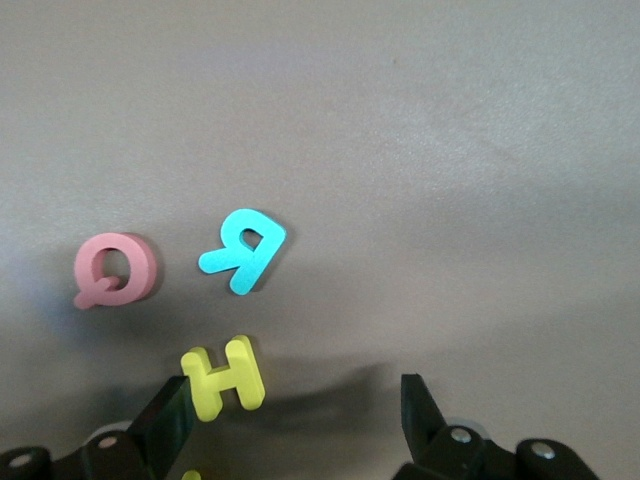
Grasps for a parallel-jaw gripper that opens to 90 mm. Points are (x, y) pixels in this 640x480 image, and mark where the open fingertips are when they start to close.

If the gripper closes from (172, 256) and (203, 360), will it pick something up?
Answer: No

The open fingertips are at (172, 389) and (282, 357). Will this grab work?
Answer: Yes

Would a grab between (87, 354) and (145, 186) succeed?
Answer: Yes

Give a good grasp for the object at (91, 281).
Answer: [[104, 208], [132, 325]]

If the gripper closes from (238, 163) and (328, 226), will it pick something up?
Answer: No

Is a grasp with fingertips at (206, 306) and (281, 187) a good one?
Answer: Yes

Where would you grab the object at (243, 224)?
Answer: [[201, 216], [290, 280]]

